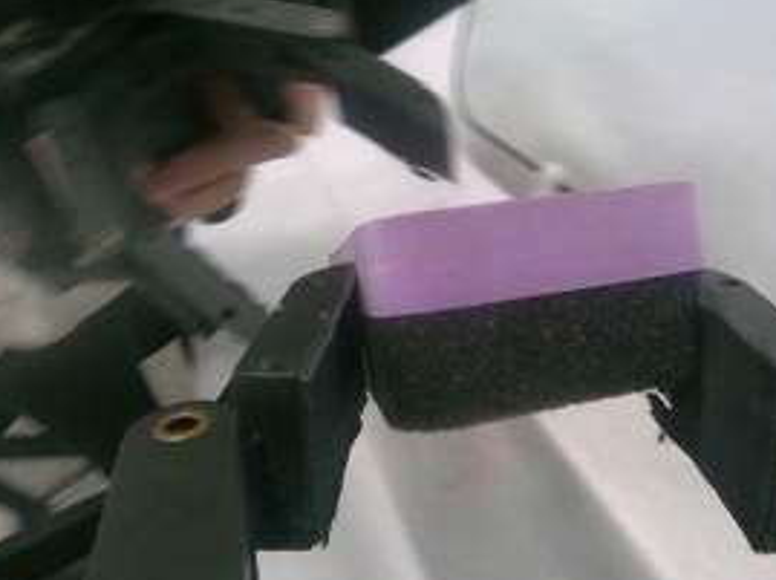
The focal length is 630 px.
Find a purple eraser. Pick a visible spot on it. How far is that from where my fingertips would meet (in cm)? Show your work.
Where the fingertips would meet: at (507, 313), depth ~ 11.2 cm
Purple eraser: at (520, 249), depth ~ 8.5 cm
Forward = object depth - fingertip depth = 8.5 - 11.2 = -2.7 cm
Right of the fingertips ~ 0.0 cm
Down from the fingertips ~ -1.0 cm
Straight-line distance = sqrt(forward**2 + right**2 + down**2) = sqrt((-2.7)**2 + 0.0**2 + (-1.0)**2) = 2.9 cm
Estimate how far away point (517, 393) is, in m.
0.087
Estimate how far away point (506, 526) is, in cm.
19.7
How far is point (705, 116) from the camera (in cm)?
19.3
